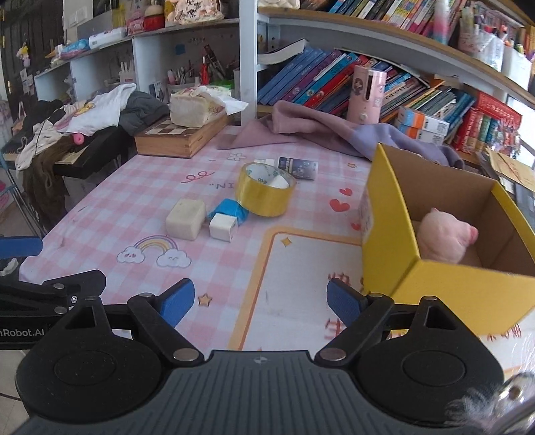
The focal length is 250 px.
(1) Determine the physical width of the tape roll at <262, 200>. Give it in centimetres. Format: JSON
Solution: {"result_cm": 7.6}
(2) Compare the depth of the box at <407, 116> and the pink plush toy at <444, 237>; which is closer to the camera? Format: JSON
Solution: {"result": "pink plush toy"}
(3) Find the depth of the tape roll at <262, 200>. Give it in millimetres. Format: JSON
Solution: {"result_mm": 327}
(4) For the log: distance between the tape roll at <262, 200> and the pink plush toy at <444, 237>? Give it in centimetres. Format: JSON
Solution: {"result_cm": 24.0}
